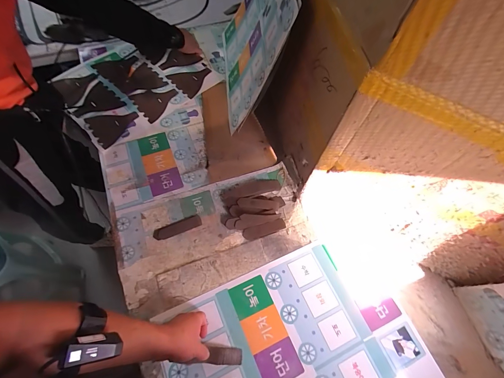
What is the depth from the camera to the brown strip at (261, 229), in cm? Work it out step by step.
Opposite edges: (243, 236), (285, 223)
Physical size parallel to the image plane ≈ 11.4 cm
Size in the image = √((285 - 243)² + (236 - 223)²) = 44 px
Focal length ≈ 260 px
Depth = focal length × physical size / size in the image = 260 × 11.4 / 44 = 67.4 cm
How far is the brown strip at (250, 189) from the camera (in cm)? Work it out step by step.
Opposite edges: (220, 196), (279, 182)
Physical size parallel to the image plane ≈ 16.6 cm
Size in the image = √((279 - 220)² + (196 - 182)²) = 61 px
Depth = focal length × physical size / size in the image = 260 × 16.6 / 61 = 70.8 cm
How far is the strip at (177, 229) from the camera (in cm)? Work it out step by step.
Opposite edges: (153, 237), (201, 218)
Physical size parallel to the image plane ≈ 12.9 cm
Size in the image = √((201 - 153)² + (237 - 218)²) = 52 px
Depth = focal length × physical size / size in the image = 260 × 12.9 / 52 = 64.5 cm
